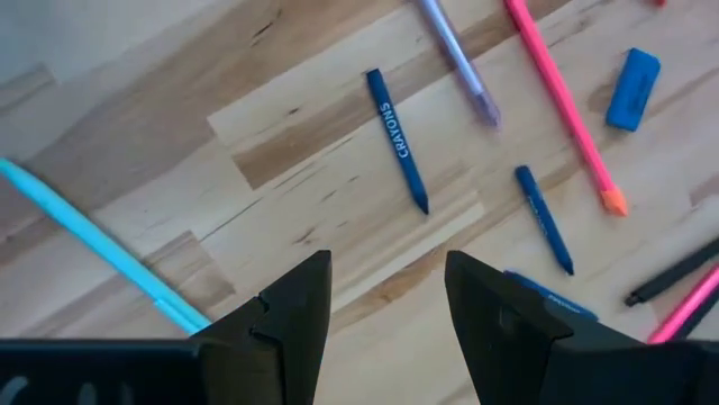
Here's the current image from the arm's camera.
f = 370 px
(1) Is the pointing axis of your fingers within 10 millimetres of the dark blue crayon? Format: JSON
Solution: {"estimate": false}
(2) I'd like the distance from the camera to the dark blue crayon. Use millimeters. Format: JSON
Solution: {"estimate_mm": 208}
